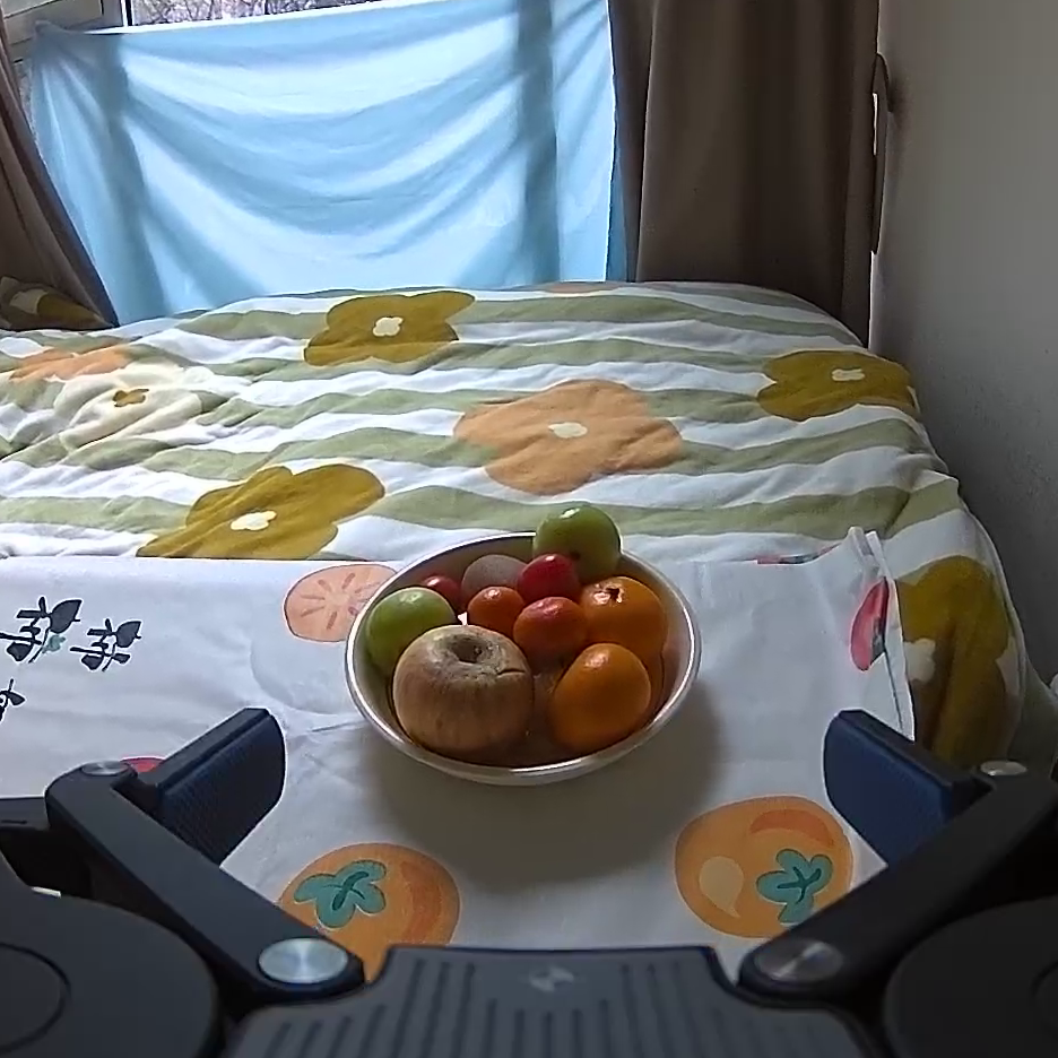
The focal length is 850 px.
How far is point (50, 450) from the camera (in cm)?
113.7
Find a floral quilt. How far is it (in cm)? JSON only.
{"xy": [381, 426], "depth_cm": 112.3}
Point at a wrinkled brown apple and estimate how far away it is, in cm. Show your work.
Pixel: (464, 692)
Edges: (391, 692), (532, 692)
Span in the image = 532 - 391 = 141 px
Real span ≈ 7.1 cm
Depth = focal length * real span / span in the image = 850 * 7.1 / 141 = 42.8 cm
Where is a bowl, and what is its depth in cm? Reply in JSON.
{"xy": [369, 687], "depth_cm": 44.9}
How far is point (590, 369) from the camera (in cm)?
122.9
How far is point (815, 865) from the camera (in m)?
0.373
